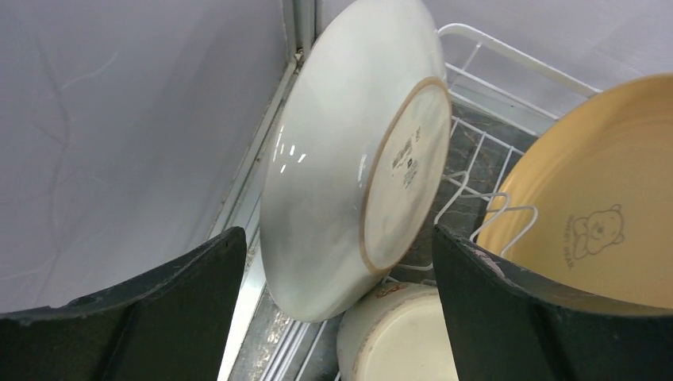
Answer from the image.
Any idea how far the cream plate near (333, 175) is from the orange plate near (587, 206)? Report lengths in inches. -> A straight line from the cream plate near (333, 175) to the orange plate near (587, 206) would be 7.6in long.
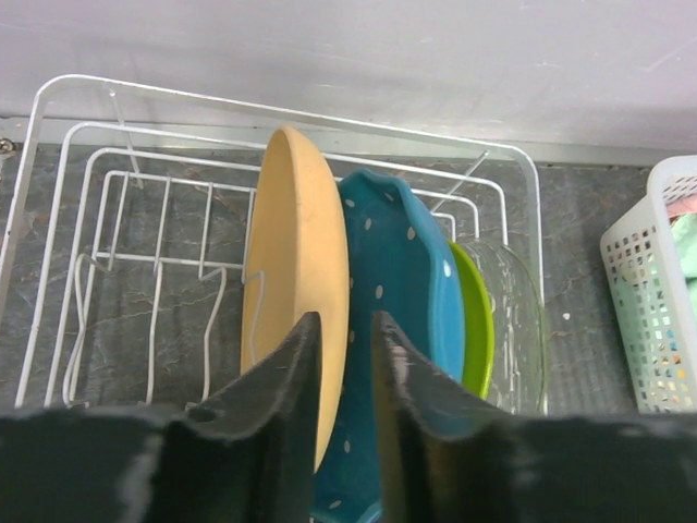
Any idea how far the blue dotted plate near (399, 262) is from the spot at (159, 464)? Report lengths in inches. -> A straight line from the blue dotted plate near (399, 262) to the spot at (159, 464) would be 8.2in long.
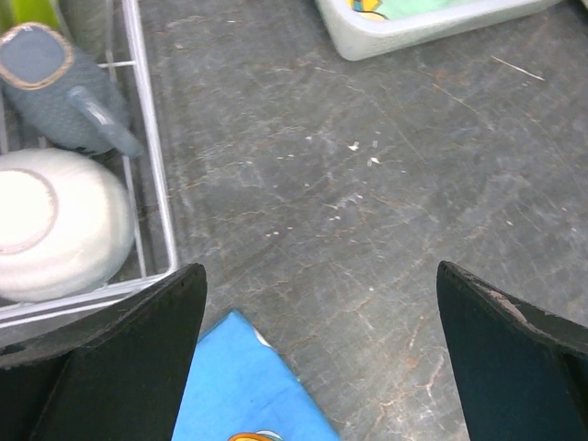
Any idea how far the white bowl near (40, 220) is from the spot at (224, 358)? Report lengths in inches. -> A straight line from the white bowl near (40, 220) to the spot at (224, 358) would be 6.6in long.
